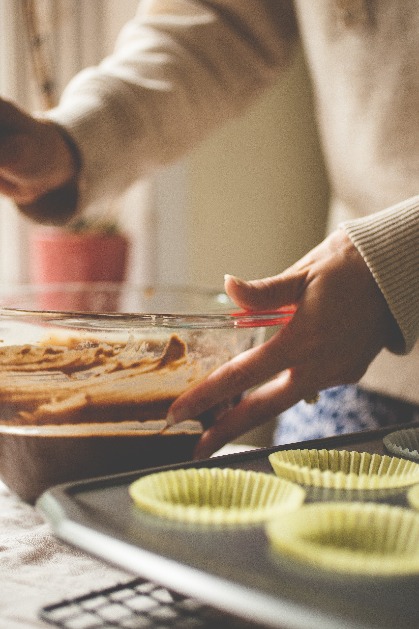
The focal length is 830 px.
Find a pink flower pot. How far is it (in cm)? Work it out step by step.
Position in the image: (75, 264)
Edge pixels: (29, 265), (125, 263)
Size in the image = √((125 - 29)² + (265 - 263)²) = 96 px
Actual size ≈ 11.5 cm
Distance from the camera = focal length × actual size / size in the image = 830 × 11.5 / 96 = 99.4 cm
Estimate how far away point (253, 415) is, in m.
0.512
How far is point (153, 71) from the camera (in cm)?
76.7
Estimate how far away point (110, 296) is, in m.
0.649
